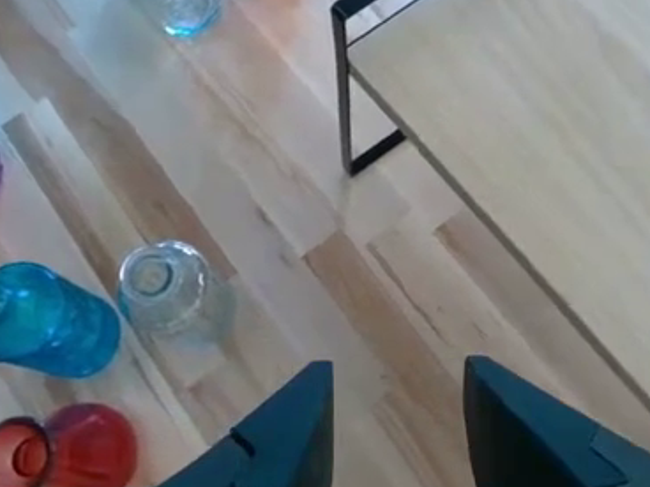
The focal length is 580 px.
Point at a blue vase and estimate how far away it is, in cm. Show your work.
Position in the image: (41, 327)
Endpoints: (28, 367), (52, 271)
Apparent span = sqrt((52 - 28)**2 + (367 - 271)**2) = 99 px
Physical span ~ 6.2 cm
Distance = focal length * physical span / apparent span = 580 * 6.2 / 99 = 36.3 cm
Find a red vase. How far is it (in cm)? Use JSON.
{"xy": [64, 459], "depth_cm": 32.8}
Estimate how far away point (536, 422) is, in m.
0.08
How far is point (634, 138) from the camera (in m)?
0.29
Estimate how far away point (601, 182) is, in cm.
28.2
